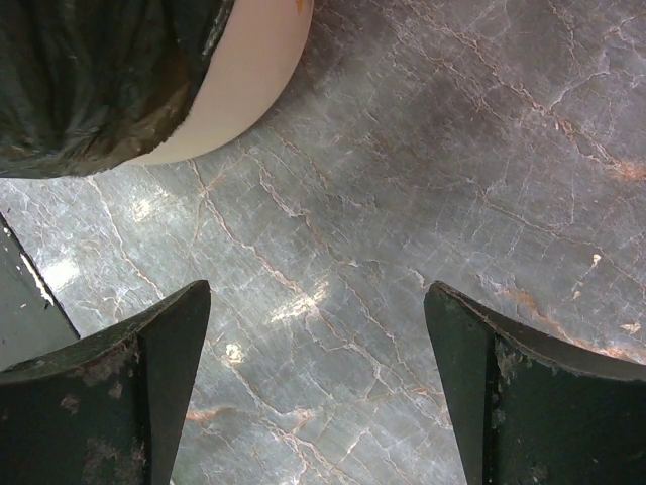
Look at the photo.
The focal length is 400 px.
- Checking: how far is the point at 235,283 from my camera right now? No need to be exact. Don't use digits.
- two hundred seventy-one millimetres
- Can you tell how far the point at 338,227 is from the camera? No need to be exact. Don't use digits.
- two hundred sixty-one millimetres
- Estimate how far from the lens the point at 409,174 is. No need to be exact. Don't use digits.
- two hundred fifty-three millimetres
- How far apart are the point at 265,256 and the point at 486,366 in real space, point to point? No need to be exact. Don't use digits.
- one hundred eighty-nine millimetres
- closest to cam between the point at 486,366 and the point at 265,256?
- the point at 486,366
- What's farther from the viewpoint: the point at 172,447 or the point at 409,396?
- the point at 409,396
- If you stretched a string from the point at 409,174 straight to the point at 338,227, how long would it be? No need to be exact. Don't use digits.
- fifty-seven millimetres
